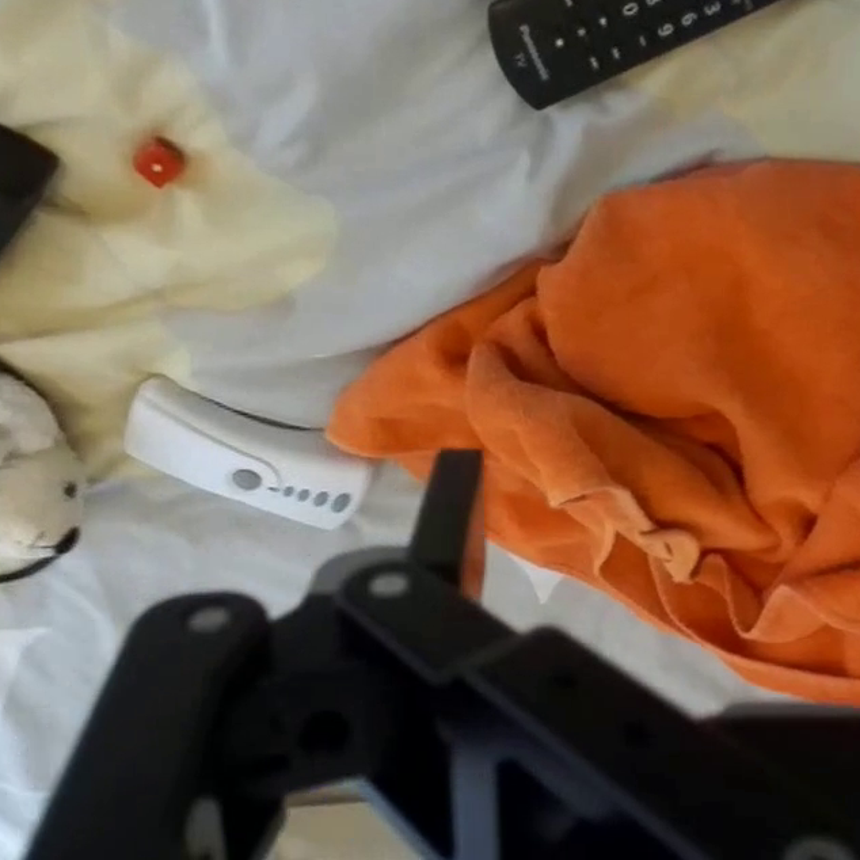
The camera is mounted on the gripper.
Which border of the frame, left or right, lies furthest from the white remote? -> right
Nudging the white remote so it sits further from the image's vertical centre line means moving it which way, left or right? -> left
